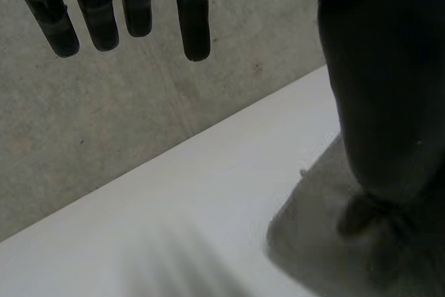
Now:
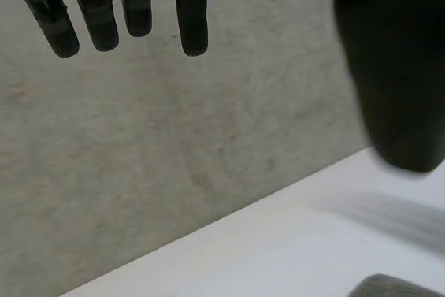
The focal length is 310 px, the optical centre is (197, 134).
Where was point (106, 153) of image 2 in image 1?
[79, 61]
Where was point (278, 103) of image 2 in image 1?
[261, 0]
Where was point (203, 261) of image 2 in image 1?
[195, 163]
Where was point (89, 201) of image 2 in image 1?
[67, 115]
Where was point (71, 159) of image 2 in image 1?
[40, 69]
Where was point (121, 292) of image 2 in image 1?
[113, 201]
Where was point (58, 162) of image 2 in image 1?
[26, 73]
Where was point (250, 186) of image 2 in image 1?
[237, 92]
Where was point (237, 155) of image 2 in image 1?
[221, 59]
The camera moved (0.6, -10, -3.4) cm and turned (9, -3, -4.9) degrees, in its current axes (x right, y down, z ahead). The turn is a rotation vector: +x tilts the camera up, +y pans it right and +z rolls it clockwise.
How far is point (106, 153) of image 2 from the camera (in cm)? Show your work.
Same point in image 1: (79, 61)
Lens distortion: small
Without the rotation = (79, 61) rotated by (-9, 3, 4.9) degrees = (104, 103)
Parallax in y = 103 - 153 = -50 px
Pixels from centre = 103 - 134 = -31 px
Depth = (focal length * move down - pixels from centre * move ahead) / parallax = (310 * (-10) - (-31) * (-3.4)) / (-50) = (-3100 - 105.4) / (-50) = -3205.4 / (-50) = 64.1 cm
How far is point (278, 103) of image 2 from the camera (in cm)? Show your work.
Same point in image 1: (261, 0)
Lens distortion: small
Without the rotation = (261, 0) rotated by (-9, 3, 4.9) degrees = (283, 59)
Parallax in y = 59 - 103 = -44 px
Pixels from centre = 59 - 134 = -75 px
Depth = (focal length * move down - pixels from centre * move ahead) / parallax = (310 * (-10) - (-75) * (-3.4)) / (-44) = (-3100 - 255) / (-44) = -3355 / (-44) = 76.2 cm
